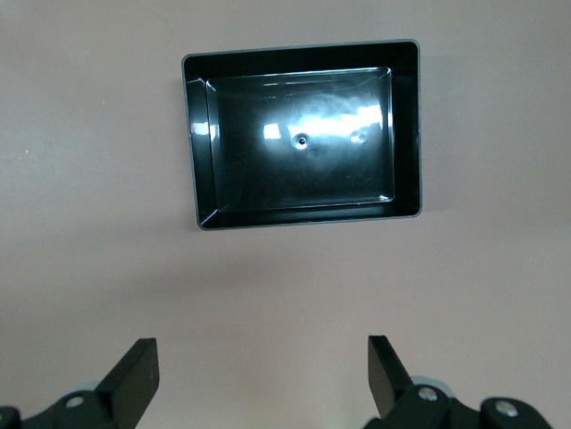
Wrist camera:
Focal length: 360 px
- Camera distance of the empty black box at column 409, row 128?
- 53.1 cm.
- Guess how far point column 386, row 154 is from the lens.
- 58.4 cm.
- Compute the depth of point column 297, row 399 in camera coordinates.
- 65.7 cm.
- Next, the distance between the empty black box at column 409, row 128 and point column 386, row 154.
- 6.5 cm.
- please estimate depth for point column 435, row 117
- 57.5 cm.
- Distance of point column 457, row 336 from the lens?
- 63.3 cm.
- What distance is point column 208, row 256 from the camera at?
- 61.7 cm.
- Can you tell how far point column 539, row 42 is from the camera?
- 55.4 cm.
